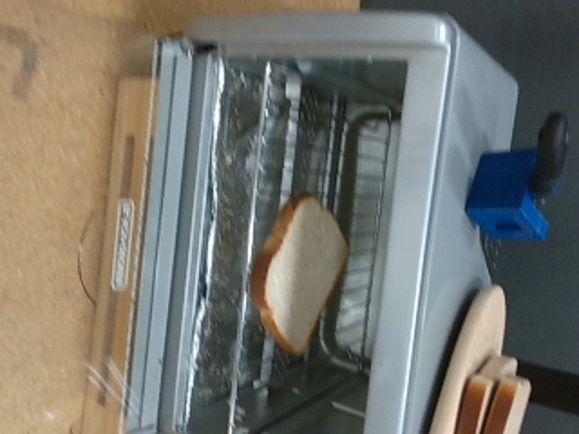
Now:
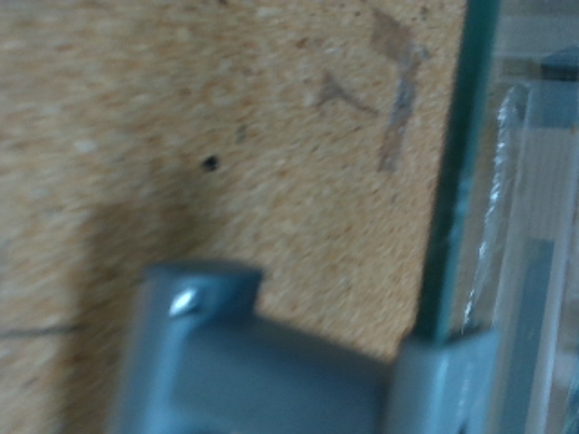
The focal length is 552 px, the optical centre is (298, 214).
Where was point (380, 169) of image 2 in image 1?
[11, 92]
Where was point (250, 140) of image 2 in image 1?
out of view
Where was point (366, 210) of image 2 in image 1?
[2, 112]
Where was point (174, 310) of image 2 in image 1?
out of view
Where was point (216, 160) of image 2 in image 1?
out of view
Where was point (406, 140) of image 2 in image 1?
[31, 79]
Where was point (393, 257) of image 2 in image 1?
[30, 138]
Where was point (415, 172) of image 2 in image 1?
[43, 96]
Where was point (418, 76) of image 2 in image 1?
[37, 47]
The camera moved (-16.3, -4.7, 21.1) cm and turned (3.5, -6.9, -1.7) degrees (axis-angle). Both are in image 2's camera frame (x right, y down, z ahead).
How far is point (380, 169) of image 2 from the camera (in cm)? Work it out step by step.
Same point in image 1: (11, 92)
Lens distortion: small
With the camera's turn undone = (11, 92) rotated by (-3.5, 6.9, 1.7) degrees = (96, 125)
Parallax in x = 96 − 380 = -284 px
Pixels from centre = 96 − 298 = -202 px
Depth = (focal length × move right − pixels from centre × move ahead) ÷ parallax = (552 × (-16.3) − (-202) × 21.1) ÷ (-284) = (-8997.6 − (-4262.2)) ÷ (-284) = -4735.4 ÷ (-284) = 16.7 cm
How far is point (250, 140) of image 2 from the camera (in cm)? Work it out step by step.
Same point in image 1: out of view, so can't triangulate
Estimated depth ≈ 12.7 cm
